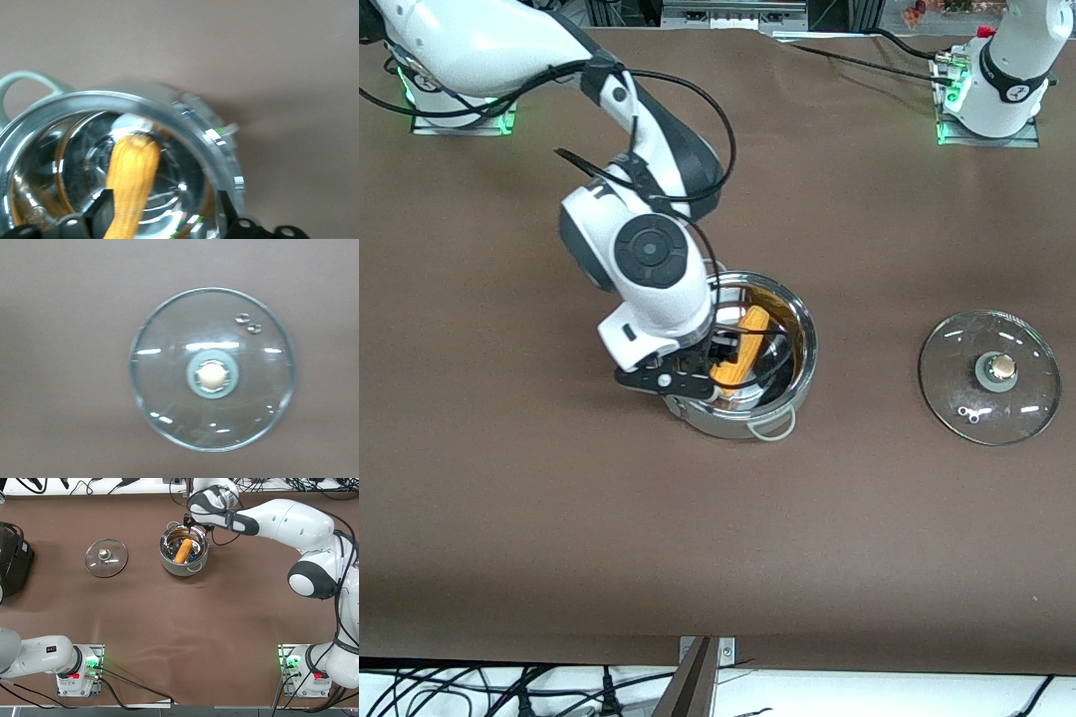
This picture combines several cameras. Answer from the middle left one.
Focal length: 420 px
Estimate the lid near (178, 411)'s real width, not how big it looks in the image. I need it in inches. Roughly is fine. 9 in
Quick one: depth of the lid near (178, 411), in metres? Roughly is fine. 0.63 m
